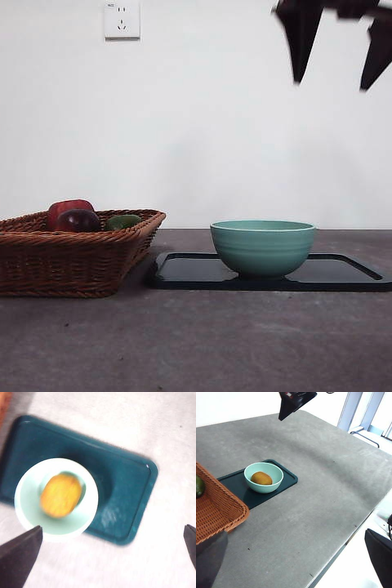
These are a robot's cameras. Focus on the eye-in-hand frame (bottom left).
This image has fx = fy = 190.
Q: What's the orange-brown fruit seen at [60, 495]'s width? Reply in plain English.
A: From the image, the width of the orange-brown fruit seen at [60, 495] is estimated at 5.7 centimetres.
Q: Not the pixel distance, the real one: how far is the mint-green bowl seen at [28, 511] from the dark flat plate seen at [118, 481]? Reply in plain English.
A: The Euclidean distance from the mint-green bowl seen at [28, 511] to the dark flat plate seen at [118, 481] measures 15.3 centimetres.
